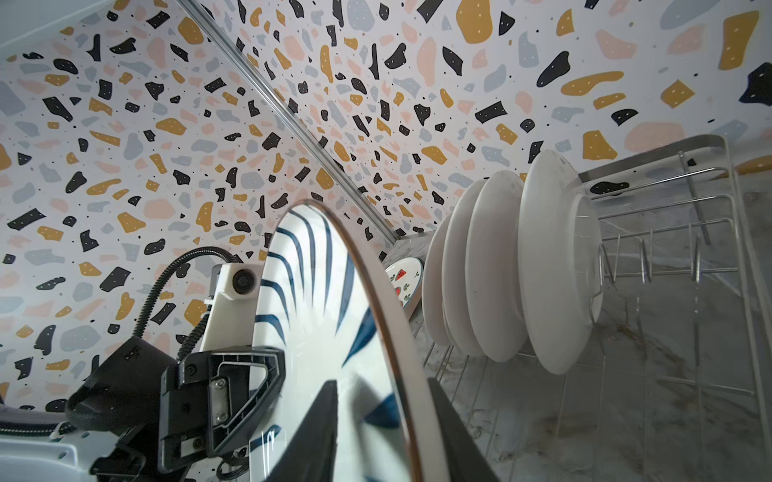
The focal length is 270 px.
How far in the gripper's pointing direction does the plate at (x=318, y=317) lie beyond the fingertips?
The plate at (x=318, y=317) is 4.5 cm ahead.

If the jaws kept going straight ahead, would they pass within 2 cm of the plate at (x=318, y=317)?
no

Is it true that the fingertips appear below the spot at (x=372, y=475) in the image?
No.

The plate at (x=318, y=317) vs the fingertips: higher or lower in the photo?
In the photo, the plate at (x=318, y=317) appears higher than the fingertips.

